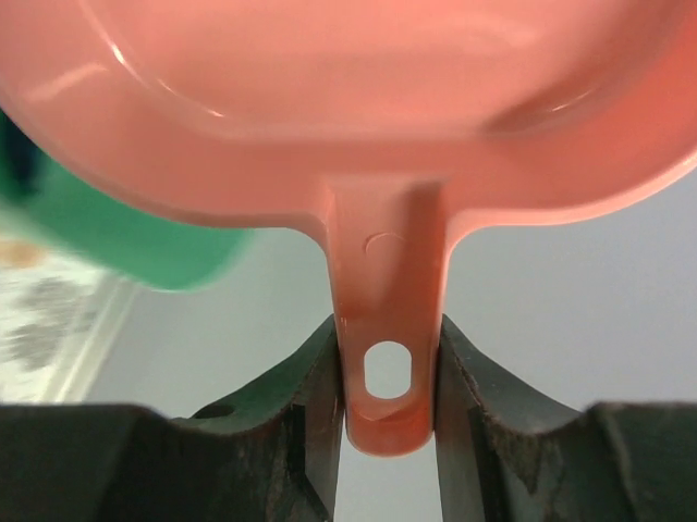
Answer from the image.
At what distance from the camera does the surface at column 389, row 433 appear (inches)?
5.0 inches.

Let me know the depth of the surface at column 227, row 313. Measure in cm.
50.2 centimeters.

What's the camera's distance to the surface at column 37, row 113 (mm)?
87 millimeters.

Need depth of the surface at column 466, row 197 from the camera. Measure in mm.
93 millimeters.

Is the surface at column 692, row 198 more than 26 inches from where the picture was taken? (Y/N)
N.

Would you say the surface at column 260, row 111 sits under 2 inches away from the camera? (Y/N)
N.

